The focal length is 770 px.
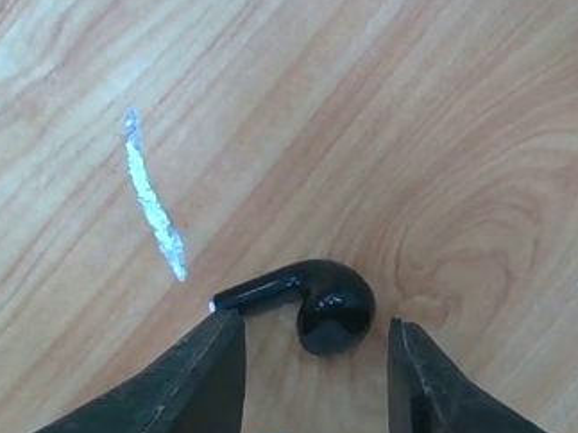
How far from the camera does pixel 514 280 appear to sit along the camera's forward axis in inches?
5.88

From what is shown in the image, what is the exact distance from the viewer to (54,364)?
0.160 meters

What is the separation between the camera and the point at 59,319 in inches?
6.23

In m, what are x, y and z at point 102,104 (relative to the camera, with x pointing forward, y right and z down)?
(0.149, -0.035, -0.021)

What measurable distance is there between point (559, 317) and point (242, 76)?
78mm

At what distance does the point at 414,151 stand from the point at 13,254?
3.22 inches

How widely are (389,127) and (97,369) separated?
0.077m

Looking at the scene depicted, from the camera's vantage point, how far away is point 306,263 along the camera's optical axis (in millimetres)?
151

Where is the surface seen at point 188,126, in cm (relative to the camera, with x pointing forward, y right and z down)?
(14.8, -1.9, -1.7)

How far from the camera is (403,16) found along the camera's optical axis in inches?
5.56

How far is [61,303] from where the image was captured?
0.158 metres

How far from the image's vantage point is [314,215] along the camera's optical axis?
15.0 cm

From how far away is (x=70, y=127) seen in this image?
0.150 metres

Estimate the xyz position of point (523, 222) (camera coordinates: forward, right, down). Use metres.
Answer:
(0.147, 0.046, 0.001)

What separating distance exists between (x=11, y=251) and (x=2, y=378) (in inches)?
1.09

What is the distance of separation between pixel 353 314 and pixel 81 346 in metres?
0.056

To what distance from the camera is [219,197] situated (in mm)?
151

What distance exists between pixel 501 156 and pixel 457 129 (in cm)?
1.0
